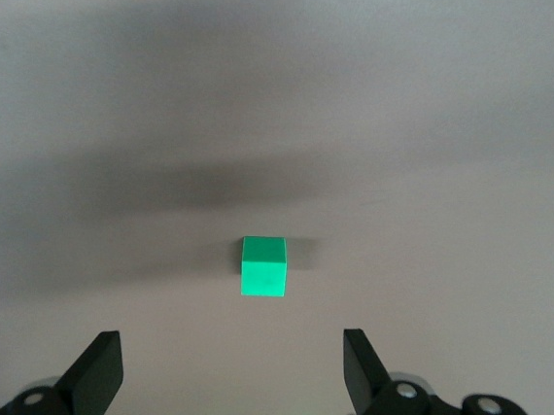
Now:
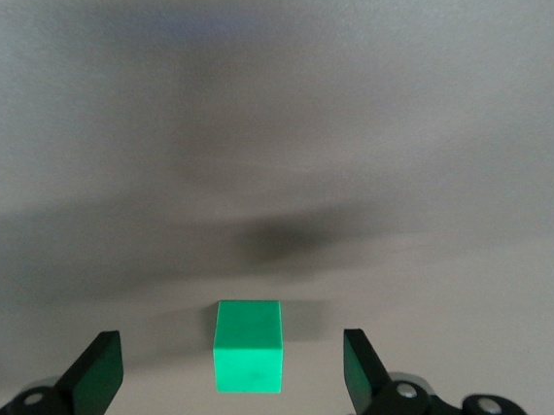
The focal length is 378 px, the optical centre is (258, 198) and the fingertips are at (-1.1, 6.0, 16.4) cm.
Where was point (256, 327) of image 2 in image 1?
[268, 251]
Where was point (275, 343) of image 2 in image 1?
[282, 259]
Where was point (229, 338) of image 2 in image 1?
[251, 256]
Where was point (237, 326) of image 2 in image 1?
[256, 250]
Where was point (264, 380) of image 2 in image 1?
[273, 286]
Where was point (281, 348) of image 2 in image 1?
[285, 262]
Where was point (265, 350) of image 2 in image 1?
[275, 263]
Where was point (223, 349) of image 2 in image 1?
[247, 261]
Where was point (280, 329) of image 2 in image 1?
[285, 252]
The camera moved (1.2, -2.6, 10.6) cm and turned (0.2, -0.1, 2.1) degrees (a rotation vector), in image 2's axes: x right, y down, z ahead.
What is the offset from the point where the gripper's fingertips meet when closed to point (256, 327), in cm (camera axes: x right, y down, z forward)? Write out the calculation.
Match in image 1: (268, 251)
Lens distortion: small
Without the rotation = (268, 251) rotated by (-0.2, 0.1, -2.1) degrees = (271, 252)
Parallax in y = 252 - 327 = -75 px
Pixels from centre = 252 - 198 = 54 px
Depth = (focal length * move down - pixels from centre * move ahead) / parallax = (378 * (-2.6) - 54 * 10.6) / (-75) = (-982.8 - 572.4) / (-75) = -1555.2 / (-75) = 20.7 cm
Right of the camera = (x - centre x) * depth / focal length = (256 - 258) * 20.7 / 378 = -0.1 cm
Down from the camera = (y - centre y) * depth / focal length = (327 - 198) * 20.7 / 378 = 7.1 cm
Offset = (right, down, depth) - fingertips = (-0.1, 7.1, 20.7) - (-1.1, 6.0, 16.4) = (1.0, 1.1, 4.3) cm
Between the fingers? no
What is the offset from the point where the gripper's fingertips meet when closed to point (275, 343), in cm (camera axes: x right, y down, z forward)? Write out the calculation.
Match in image 1: (282, 259)
Lens distortion: small
Without the rotation = (282, 259) rotated by (-0.2, 0.1, -2.1) degrees = (285, 259)
Parallax in y = 259 - 343 = -84 px
Pixels from centre = 259 - 198 = 61 px
Depth = (focal length * move down - pixels from centre * move ahead) / parallax = (378 * (-2.6) - 61 * 10.6) / (-84) = (-982.8 - 646.6) / (-84) = -1629.4 / (-84) = 19.4 cm
Right of the camera = (x - centre x) * depth / focal length = (275 - 258) * 19.4 / 378 = 0.9 cm
Down from the camera = (y - centre y) * depth / focal length = (343 - 198) * 19.4 / 378 = 7.4 cm
Offset = (right, down, depth) - fingertips = (0.9, 7.4, 19.4) - (-1.1, 6.0, 16.4) = (2.0, 1.4, 3.0) cm
Between the fingers? no
